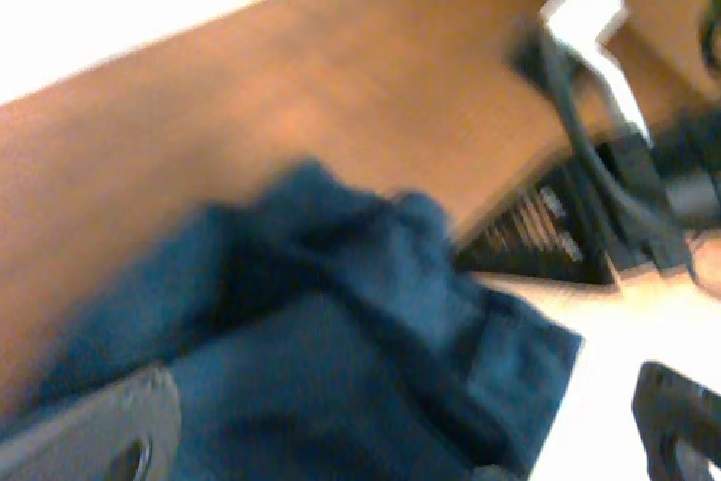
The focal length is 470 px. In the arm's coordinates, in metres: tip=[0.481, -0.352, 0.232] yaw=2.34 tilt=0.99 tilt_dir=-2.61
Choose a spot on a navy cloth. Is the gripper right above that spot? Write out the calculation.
Navy cloth: at (365, 370)
Spot straight below the gripper: (278, 442)
Error right in the picture ≈ 0.051 m
Error up in the picture ≈ 0.045 m
Picture right, in the arm's axes = (cos(yaw), sin(yaw)) = (cos(2.34), sin(2.34)) = (-0.696, 0.718)
Picture up, in the arm's axes = (-sin(yaw), cos(yaw)) = (-0.718, -0.696)
Move = error right × picture right + error up × picture up = 0.051 × (-0.696, 0.718) + 0.045 × (-0.718, -0.696) = (-0.068, 0.005) m
Target = tip + move = (0.481, -0.352) + (-0.068, 0.005) = (0.413, -0.347) m
Length of the move = √((-0.068)² + 0.005²) = 0.068 m
Lined up (within 0.02 m)? 0.068 ≥ 0.02, so no
